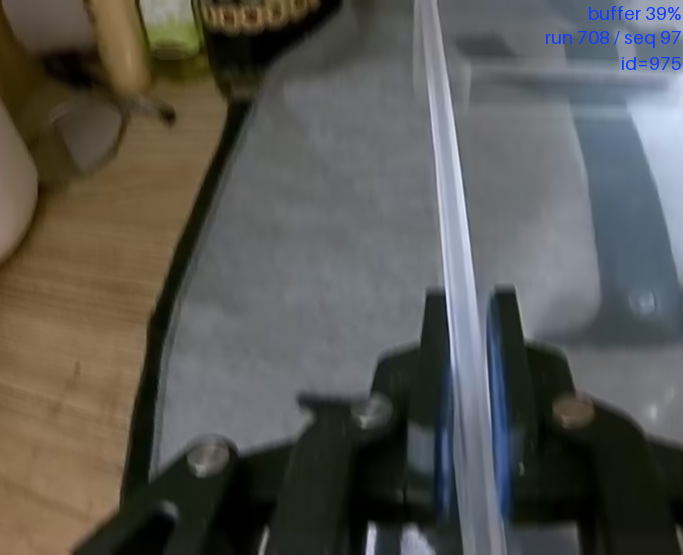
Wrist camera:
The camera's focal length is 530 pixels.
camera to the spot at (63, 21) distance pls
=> Maybe 11in.
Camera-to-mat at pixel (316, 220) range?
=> 8in or so.
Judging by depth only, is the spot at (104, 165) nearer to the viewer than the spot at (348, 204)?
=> No
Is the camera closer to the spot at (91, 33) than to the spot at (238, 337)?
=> No
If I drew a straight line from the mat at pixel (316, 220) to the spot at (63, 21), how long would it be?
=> It's about 9in.
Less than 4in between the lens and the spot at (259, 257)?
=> No
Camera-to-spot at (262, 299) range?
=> Looks like 8in.
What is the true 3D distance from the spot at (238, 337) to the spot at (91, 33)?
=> Roughly 9in in a straight line.
